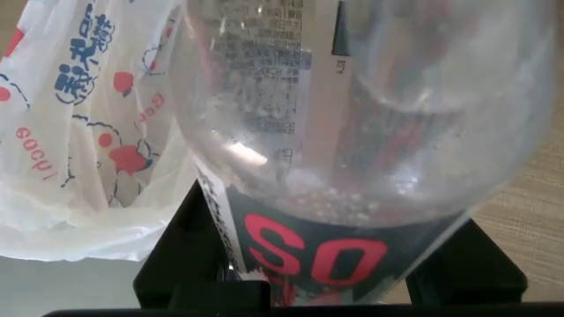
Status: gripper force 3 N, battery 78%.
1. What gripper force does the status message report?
3 N
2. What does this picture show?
A close-up of a clear bottle with a dark label between black gripper parts, next to a white printed plastic bag.
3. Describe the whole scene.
A clear plastic bottle with a black label and red letters fills the middle of the view, close to the camera, with black gripper parts around its lower end. To the left is a crumpled white plastic bag printed with blue writing and red details. A brownish surface shows on the right, and a grey area is visible at the lower left.
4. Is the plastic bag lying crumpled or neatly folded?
The plastic bag is lying crumpled.
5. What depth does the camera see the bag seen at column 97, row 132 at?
355 millimetres
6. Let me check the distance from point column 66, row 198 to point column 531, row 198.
480 millimetres
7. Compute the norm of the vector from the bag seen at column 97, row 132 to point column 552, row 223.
499 millimetres
